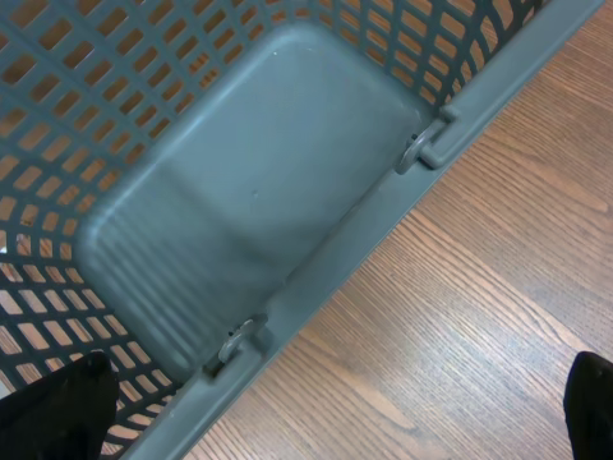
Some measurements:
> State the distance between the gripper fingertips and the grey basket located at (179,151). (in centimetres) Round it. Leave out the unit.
40
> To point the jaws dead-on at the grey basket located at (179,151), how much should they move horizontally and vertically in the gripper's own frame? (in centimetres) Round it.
16 left / 5 down
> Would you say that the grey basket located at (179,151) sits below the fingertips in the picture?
no
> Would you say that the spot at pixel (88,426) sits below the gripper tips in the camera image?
yes
